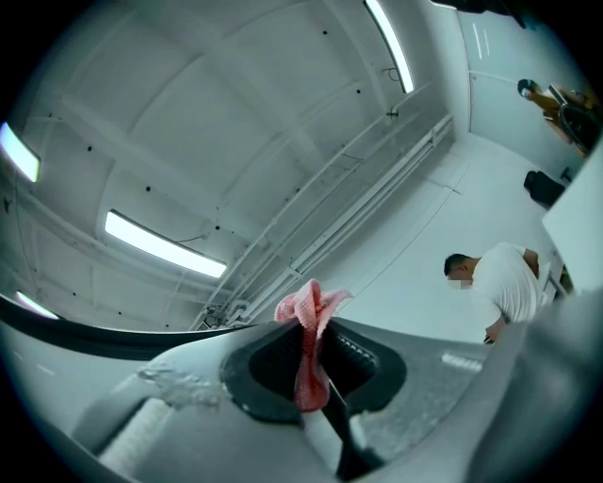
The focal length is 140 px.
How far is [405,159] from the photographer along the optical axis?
4.724 feet

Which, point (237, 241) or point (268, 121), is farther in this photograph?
point (237, 241)

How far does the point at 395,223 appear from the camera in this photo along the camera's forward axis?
5.774 feet

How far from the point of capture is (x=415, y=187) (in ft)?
5.88

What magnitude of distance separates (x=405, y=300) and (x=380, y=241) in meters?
0.82

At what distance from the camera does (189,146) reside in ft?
3.85

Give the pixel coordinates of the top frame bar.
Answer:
(94, 330)

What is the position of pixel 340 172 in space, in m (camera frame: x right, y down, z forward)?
(0.629, -1.270, 2.288)

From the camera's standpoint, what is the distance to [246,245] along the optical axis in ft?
7.49

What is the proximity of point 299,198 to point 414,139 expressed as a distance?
2.38m

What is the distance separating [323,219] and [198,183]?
70.69 inches

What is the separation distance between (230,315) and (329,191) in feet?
8.01

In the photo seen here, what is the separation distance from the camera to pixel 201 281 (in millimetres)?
2019

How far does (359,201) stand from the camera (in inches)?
61.81

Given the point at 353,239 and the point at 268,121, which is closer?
the point at 268,121

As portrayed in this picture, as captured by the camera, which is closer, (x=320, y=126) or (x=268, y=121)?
(x=268, y=121)

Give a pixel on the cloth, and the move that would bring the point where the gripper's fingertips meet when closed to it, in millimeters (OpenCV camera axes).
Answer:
(310,326), offset (-4, 2, -21)

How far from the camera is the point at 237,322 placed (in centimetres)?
199.5

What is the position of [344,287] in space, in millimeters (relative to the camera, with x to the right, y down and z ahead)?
(531, 566, 1822)
